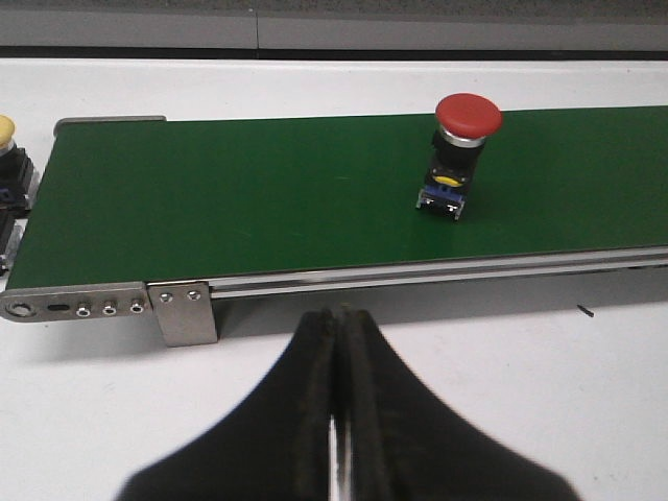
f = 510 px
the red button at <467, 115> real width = 3.6 centimeters.
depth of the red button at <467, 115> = 29.2 centimeters.
